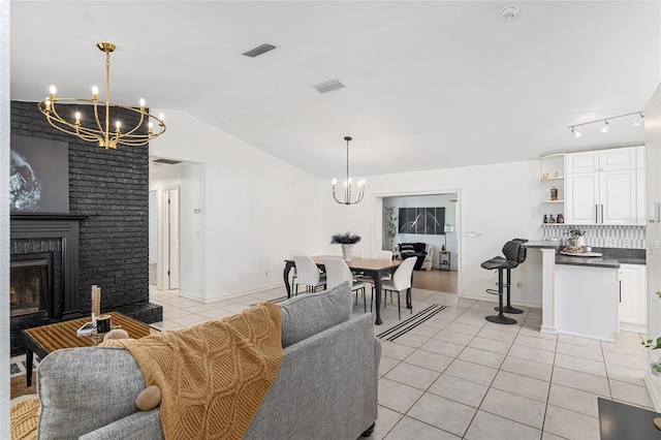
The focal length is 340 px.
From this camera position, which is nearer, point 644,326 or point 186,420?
point 186,420

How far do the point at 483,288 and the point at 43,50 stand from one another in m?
6.47

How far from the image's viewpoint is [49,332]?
2.82 metres

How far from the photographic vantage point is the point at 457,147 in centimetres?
536

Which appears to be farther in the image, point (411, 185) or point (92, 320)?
point (411, 185)

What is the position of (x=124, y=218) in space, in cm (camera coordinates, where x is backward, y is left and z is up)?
(-474, 287, 2)

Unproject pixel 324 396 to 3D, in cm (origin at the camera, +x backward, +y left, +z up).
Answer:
(-176, 3, -91)

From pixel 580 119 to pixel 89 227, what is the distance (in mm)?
6252

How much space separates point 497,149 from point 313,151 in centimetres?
310

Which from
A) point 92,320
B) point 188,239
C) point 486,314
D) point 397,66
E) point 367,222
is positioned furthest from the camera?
point 367,222

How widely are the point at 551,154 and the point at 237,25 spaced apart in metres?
4.83

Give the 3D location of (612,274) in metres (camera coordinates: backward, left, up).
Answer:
(-3.90, -3.24, -0.62)

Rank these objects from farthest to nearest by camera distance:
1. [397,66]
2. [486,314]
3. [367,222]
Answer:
[367,222] > [486,314] > [397,66]

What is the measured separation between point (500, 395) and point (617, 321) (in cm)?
225

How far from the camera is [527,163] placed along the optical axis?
5.52 m

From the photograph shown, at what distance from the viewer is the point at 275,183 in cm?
698

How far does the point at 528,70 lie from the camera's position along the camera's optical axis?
3273mm

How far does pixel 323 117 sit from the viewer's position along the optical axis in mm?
4840

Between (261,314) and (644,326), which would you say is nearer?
(261,314)

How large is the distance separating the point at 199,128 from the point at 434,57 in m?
3.95

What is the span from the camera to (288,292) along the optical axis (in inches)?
224

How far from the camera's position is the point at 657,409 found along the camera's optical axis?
245cm

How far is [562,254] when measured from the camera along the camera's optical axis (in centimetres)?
466
